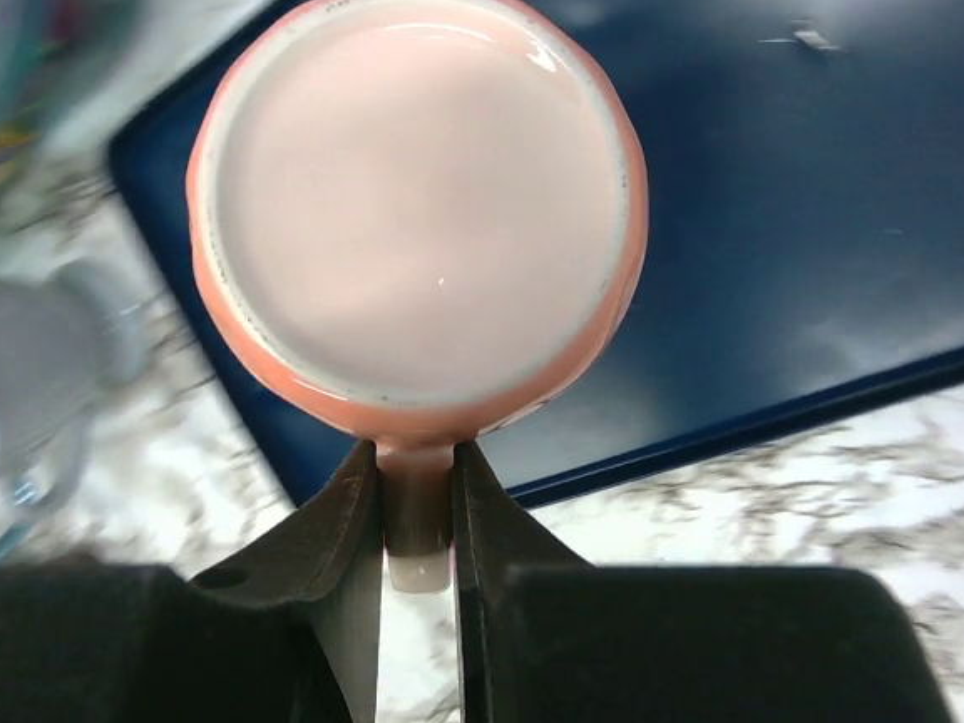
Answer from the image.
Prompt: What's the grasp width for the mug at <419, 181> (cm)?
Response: 7.4 cm

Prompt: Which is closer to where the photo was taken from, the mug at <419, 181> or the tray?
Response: the mug

